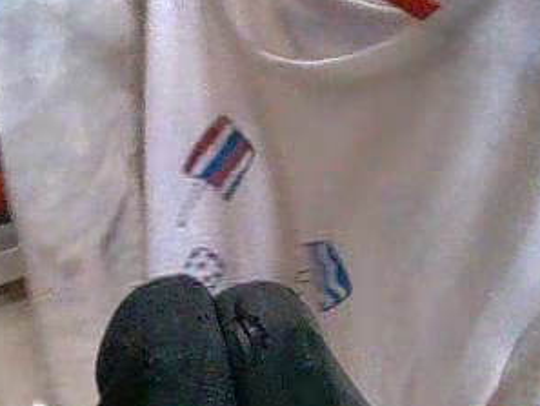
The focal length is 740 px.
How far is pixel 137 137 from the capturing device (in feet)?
1.17

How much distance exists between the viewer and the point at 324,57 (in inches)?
13.11

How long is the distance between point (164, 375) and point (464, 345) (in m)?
0.27

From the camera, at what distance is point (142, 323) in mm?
79

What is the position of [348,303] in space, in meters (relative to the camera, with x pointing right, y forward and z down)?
(0.037, 0.369, 0.050)

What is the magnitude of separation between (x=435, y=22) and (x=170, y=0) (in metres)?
0.11

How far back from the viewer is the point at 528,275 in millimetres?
294

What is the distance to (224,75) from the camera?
1.153ft

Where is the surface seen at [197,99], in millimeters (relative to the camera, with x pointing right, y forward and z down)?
(-35, 351, -49)

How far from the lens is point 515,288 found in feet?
0.98

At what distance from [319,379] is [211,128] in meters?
0.29

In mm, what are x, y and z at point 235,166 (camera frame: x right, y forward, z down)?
(-18, 370, -18)

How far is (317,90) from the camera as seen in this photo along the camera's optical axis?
1.109 feet

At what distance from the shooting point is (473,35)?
0.29 meters

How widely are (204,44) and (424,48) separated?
99mm

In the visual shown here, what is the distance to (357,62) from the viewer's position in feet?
1.05

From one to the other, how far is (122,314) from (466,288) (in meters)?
0.25

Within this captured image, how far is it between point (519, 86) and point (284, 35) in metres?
0.10
